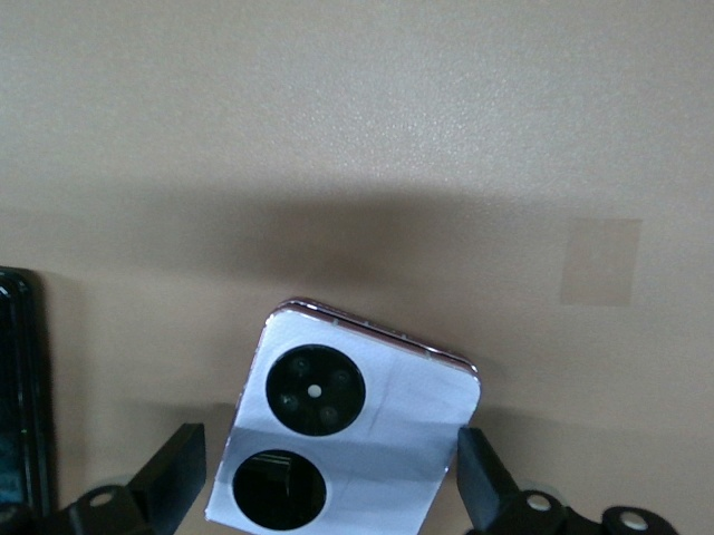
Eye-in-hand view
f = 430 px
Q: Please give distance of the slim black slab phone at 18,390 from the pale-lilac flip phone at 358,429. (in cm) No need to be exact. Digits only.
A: 12
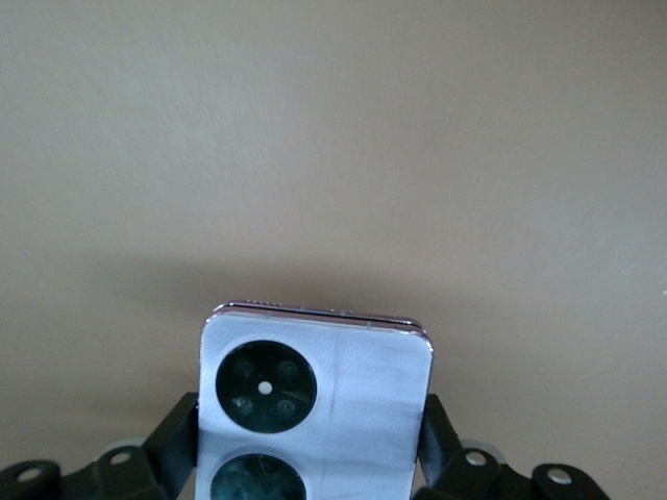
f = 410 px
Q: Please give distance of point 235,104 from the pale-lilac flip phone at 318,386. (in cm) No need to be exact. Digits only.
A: 16
